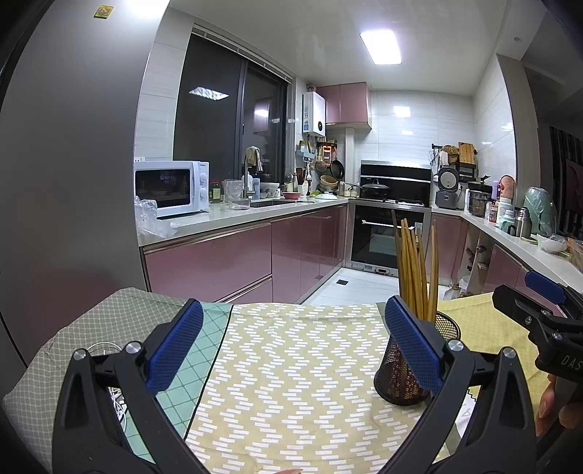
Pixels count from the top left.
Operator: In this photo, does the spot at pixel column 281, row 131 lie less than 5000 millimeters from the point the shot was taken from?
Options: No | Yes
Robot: Yes
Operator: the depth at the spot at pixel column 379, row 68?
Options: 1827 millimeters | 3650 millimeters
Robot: 1827 millimeters
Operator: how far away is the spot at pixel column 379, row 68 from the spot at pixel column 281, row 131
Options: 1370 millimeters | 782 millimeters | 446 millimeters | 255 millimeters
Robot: 1370 millimeters
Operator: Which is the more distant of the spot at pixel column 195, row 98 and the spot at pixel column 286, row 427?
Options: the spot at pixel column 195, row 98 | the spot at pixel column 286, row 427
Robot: the spot at pixel column 195, row 98
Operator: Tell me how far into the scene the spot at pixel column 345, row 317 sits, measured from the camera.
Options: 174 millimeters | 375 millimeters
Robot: 375 millimeters
